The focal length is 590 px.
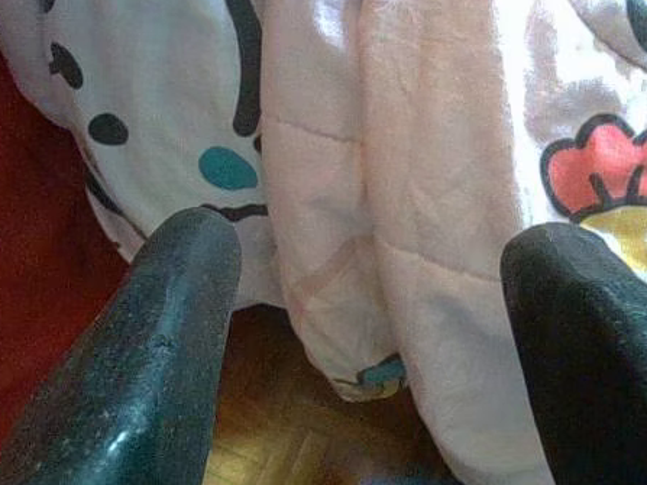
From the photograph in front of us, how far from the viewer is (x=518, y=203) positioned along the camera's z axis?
20.6cm

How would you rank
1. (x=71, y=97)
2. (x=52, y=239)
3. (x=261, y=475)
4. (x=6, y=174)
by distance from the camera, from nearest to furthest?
(x=71, y=97), (x=6, y=174), (x=52, y=239), (x=261, y=475)

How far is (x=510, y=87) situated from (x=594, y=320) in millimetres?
142

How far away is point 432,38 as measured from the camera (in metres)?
0.196

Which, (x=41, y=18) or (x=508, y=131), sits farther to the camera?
(x=41, y=18)

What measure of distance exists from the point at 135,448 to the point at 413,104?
0.559ft

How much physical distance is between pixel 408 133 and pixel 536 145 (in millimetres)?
45

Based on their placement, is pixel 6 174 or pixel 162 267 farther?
pixel 6 174

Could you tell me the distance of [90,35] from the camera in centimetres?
24.1

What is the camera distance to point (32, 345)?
38.5 centimetres

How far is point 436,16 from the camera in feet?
0.638

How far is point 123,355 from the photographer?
0.206 feet

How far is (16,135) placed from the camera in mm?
322

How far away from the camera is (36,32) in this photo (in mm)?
258

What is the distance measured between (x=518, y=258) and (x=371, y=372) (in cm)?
24.6

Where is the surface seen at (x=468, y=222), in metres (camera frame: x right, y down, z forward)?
(0.053, -0.008, 0.214)

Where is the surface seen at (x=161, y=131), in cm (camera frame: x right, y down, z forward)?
(-7.3, -5.0, 26.1)
